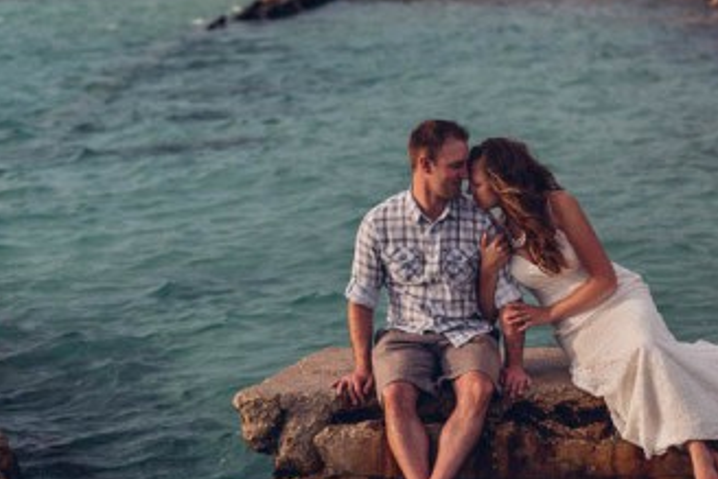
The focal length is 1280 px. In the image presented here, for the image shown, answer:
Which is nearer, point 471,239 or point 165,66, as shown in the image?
point 471,239

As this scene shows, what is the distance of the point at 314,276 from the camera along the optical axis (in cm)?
1081

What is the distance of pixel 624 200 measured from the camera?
13.0 meters

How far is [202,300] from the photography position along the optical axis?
10.2 metres

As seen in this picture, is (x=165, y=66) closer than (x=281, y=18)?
Yes

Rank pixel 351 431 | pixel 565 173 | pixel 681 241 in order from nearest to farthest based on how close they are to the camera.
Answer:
pixel 351 431 → pixel 681 241 → pixel 565 173

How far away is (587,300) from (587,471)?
658mm

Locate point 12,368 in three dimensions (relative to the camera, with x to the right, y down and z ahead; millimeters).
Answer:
(-2317, 861, 8615)

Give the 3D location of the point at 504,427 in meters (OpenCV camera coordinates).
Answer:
(0.56, 0.73, 4.95)

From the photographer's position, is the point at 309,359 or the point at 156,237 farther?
the point at 156,237

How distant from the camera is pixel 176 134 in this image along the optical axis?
63.8 ft

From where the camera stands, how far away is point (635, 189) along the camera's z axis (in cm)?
1356

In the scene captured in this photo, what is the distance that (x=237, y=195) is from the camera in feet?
47.4

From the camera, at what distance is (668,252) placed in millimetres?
10844

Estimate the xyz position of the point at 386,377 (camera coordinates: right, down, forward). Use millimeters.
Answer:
(106, 533, 4943)

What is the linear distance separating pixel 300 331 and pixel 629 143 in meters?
8.30

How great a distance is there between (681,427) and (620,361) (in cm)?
32

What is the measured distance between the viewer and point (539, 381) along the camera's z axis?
16.7 feet

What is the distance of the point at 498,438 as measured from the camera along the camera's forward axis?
195 inches

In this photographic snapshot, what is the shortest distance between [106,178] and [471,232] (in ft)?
37.9

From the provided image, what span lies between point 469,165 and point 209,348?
422cm

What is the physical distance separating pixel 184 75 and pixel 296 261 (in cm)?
1750

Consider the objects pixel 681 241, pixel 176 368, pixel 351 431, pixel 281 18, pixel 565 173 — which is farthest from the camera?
pixel 281 18
